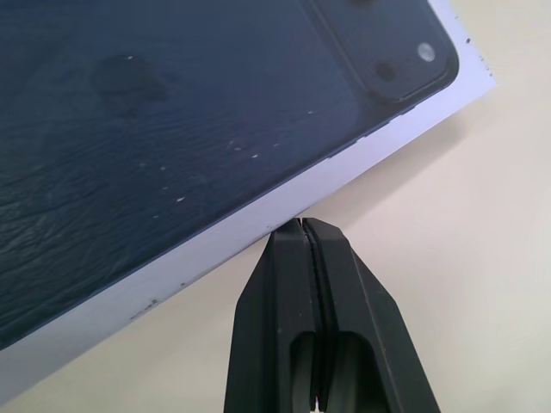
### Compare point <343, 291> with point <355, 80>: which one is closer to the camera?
Point <343, 291>.

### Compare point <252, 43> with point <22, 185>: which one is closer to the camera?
Point <22, 185>.

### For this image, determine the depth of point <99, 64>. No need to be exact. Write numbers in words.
Eighty-three millimetres.

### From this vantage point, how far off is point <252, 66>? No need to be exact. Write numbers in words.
Ninety-five millimetres.

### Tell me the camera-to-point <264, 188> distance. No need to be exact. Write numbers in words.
Ninety millimetres.

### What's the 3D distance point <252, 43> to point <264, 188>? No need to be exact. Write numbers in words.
Forty-two millimetres.

